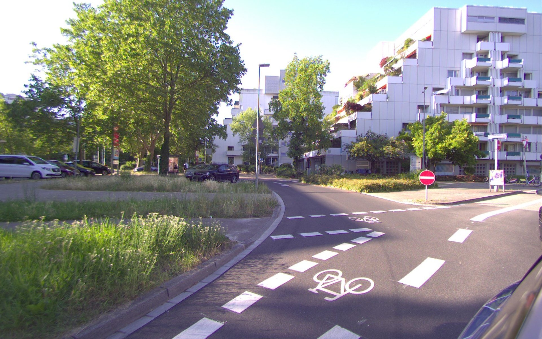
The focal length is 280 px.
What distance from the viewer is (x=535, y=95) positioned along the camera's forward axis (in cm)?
4378

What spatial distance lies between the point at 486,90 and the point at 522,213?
4733 centimetres

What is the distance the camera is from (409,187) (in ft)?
58.8

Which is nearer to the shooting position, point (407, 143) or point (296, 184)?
point (296, 184)

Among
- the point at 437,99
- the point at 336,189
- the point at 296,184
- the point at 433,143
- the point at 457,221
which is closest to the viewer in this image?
the point at 457,221

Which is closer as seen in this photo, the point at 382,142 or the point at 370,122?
the point at 382,142

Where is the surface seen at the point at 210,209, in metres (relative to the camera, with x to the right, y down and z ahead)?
(-1.65, 1.20, 8.12)

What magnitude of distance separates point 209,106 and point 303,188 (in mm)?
12432

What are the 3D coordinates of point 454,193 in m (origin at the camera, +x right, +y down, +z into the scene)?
(9.83, 1.35, 14.69)

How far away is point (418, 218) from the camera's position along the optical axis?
25.8 feet

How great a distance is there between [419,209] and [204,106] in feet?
66.9

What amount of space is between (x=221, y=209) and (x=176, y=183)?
25.4 ft

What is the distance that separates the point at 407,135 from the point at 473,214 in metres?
35.6

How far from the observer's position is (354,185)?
16971mm

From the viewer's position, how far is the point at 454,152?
122ft

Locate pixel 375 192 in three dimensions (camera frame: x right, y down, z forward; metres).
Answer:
(5.84, 1.36, 15.11)

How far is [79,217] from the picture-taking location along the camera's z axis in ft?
22.5

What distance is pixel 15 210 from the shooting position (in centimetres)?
669

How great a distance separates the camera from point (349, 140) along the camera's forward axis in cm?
4319

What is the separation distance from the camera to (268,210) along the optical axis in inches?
338

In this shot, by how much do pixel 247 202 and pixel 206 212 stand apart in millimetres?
1495

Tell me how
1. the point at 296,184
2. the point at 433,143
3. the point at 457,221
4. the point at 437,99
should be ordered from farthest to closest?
the point at 437,99, the point at 433,143, the point at 296,184, the point at 457,221

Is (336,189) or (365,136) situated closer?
(336,189)
